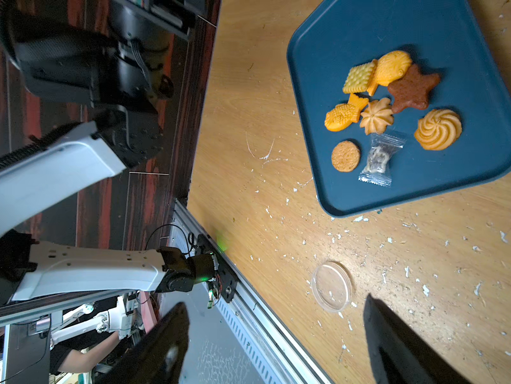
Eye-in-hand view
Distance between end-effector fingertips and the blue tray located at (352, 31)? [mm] About 359 mm.
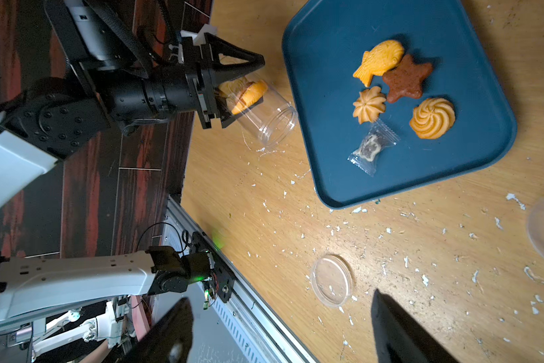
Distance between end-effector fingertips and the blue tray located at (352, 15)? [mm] About 360 mm.
